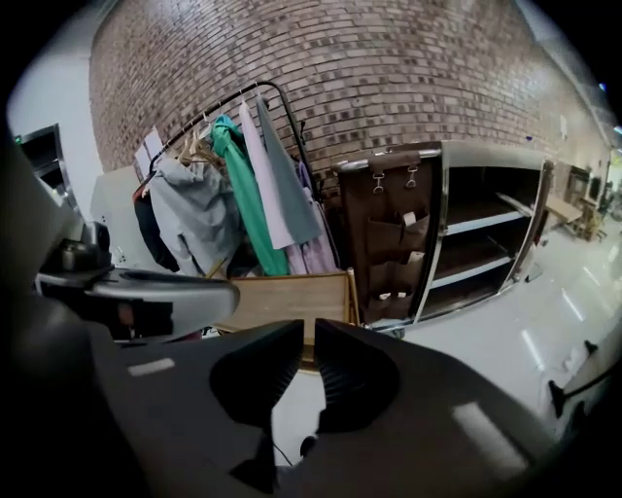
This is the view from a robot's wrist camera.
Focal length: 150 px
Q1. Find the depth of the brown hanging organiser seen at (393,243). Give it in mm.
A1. 482 mm

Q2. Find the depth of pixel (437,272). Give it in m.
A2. 0.629 m

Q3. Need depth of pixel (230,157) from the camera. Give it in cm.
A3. 44.6 cm

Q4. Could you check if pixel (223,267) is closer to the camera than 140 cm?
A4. yes

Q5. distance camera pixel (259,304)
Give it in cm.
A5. 58.5 cm

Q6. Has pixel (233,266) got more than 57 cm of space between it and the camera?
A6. yes

